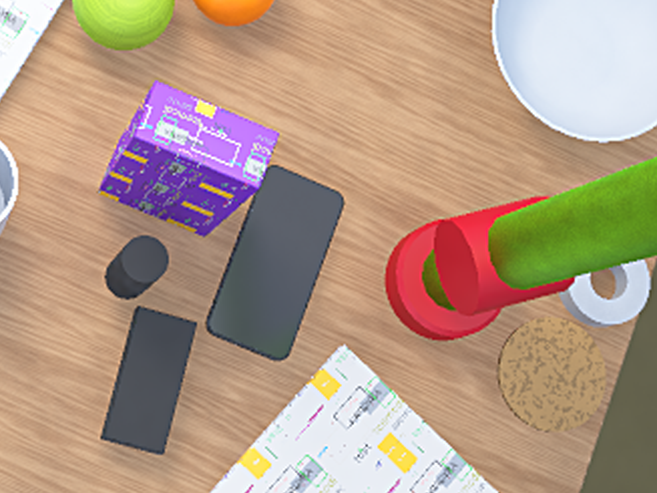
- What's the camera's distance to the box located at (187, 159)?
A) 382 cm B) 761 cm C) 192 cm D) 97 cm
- D)
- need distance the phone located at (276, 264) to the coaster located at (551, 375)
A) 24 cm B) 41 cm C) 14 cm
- A)
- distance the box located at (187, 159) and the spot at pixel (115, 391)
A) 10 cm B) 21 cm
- B)
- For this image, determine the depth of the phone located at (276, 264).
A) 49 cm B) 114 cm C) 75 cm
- B)
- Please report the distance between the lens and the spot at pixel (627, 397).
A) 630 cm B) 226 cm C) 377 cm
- B)
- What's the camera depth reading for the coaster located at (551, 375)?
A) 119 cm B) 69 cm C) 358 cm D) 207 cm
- A)
